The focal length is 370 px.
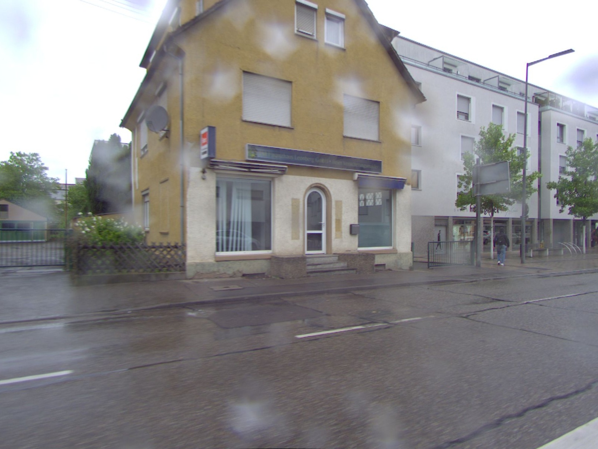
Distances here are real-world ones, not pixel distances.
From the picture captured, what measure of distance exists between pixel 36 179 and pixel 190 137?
70240mm

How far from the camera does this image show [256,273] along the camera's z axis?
1133 cm

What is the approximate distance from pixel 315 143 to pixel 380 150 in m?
3.03

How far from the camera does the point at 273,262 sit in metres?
11.2

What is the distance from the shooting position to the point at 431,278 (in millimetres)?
11773

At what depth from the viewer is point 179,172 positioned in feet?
33.7

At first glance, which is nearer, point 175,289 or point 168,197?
point 175,289

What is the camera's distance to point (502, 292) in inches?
374

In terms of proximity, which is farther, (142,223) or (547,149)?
(547,149)

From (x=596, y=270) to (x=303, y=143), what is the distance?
12772mm

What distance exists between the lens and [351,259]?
40.7ft

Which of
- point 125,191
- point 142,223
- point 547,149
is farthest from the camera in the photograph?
point 547,149

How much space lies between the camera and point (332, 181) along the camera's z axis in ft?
42.3

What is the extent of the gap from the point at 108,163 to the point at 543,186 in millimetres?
39182

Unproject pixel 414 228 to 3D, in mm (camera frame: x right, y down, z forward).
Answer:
(8208, 276, 26674)

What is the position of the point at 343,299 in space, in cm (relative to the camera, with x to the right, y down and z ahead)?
(152, 250, 1276)

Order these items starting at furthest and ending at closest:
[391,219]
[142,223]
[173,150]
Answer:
[142,223] > [391,219] > [173,150]

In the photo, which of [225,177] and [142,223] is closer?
[225,177]

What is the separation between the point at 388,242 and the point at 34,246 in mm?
12164

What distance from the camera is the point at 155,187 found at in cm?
1329

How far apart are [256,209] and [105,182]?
16.9 meters

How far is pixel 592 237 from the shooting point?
137ft

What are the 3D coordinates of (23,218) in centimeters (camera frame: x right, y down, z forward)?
(-3492, -75, 4520)
